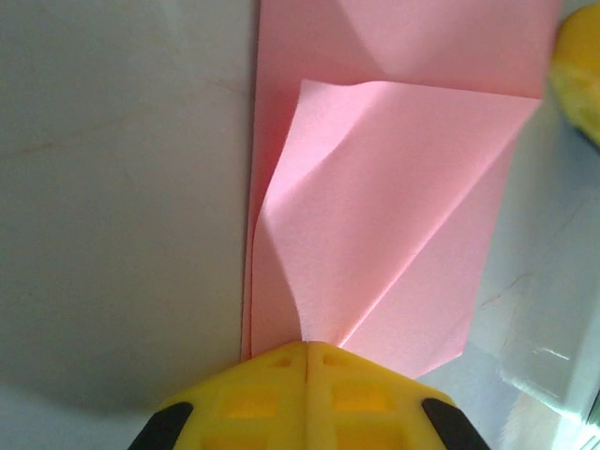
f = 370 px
<question>Tell me the distance from the viewpoint to the paper at (x=375, y=187). [cm]</question>
<answer>I'd say 9.0 cm.</answer>
<question>Depth of the spot at pixel (x=438, y=251) from the viewer? [cm]</question>
<answer>I'd say 11.6 cm.</answer>
<question>depth of the spot at pixel (x=461, y=300)
[cm]</question>
<answer>It's 13.5 cm away.</answer>
<question>Identify whichever of the spot at pixel (x=348, y=221) and the spot at pixel (x=79, y=238) lies farther from the camera.</question>
<answer>The spot at pixel (x=348, y=221) is further.</answer>
